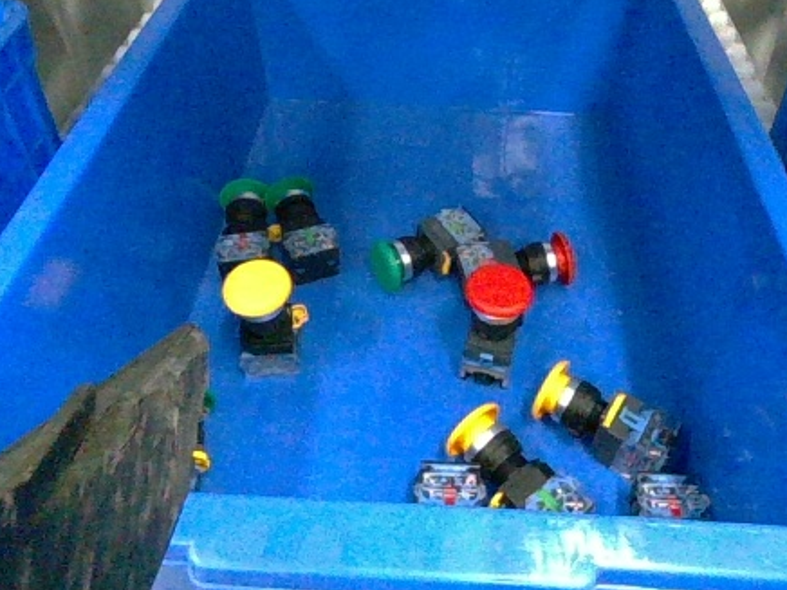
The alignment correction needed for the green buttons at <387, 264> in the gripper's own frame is 0.041 m left and 0.219 m down.
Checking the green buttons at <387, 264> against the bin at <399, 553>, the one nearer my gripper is the bin.
